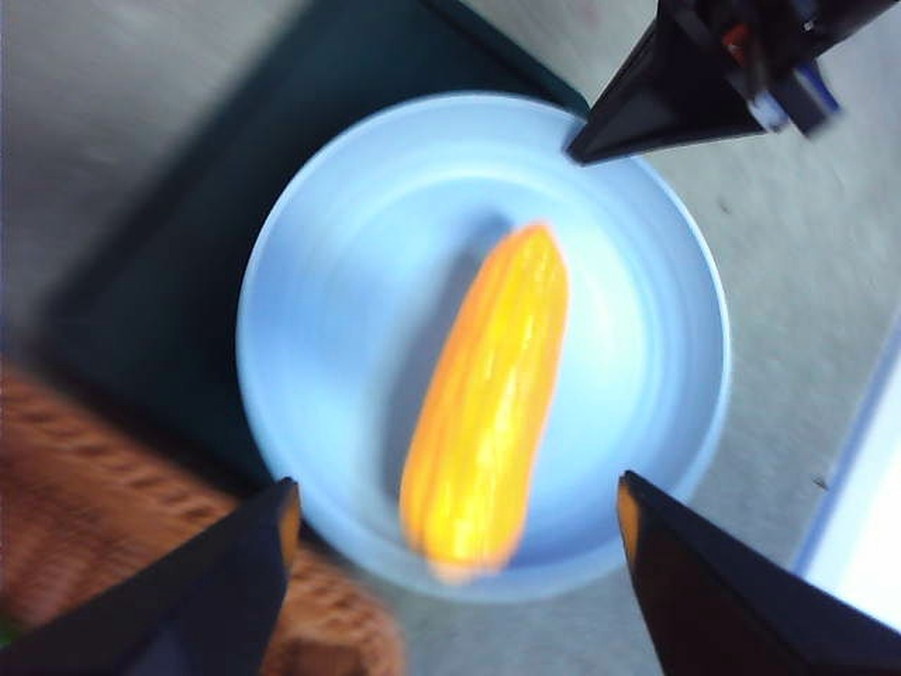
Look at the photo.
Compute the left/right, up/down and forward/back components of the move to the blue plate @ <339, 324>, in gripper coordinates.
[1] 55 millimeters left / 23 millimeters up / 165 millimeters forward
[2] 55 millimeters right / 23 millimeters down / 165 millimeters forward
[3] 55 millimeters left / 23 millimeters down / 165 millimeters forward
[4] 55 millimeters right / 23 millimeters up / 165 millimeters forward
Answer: [3] 55 millimeters left / 23 millimeters down / 165 millimeters forward
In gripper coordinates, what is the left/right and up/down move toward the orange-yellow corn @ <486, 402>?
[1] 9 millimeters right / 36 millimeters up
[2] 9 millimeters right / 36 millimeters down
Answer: [2] 9 millimeters right / 36 millimeters down
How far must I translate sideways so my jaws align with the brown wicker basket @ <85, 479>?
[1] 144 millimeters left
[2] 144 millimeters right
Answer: [1] 144 millimeters left
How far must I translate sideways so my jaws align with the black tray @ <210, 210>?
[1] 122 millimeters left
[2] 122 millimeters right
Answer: [1] 122 millimeters left
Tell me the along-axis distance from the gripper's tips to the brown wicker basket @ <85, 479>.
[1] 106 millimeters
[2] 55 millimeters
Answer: [1] 106 millimeters
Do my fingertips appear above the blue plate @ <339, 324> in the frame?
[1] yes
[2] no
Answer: [2] no
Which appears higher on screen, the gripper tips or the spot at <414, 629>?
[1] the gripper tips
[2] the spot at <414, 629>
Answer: [1] the gripper tips
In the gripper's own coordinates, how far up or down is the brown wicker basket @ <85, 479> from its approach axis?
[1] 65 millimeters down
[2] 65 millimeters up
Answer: [1] 65 millimeters down
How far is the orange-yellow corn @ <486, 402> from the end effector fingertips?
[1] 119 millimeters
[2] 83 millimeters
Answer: [1] 119 millimeters
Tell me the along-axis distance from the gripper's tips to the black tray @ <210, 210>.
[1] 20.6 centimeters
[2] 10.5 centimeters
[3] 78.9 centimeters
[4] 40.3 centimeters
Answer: [1] 20.6 centimeters
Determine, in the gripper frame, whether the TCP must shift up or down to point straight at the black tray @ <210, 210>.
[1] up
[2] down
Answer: [1] up
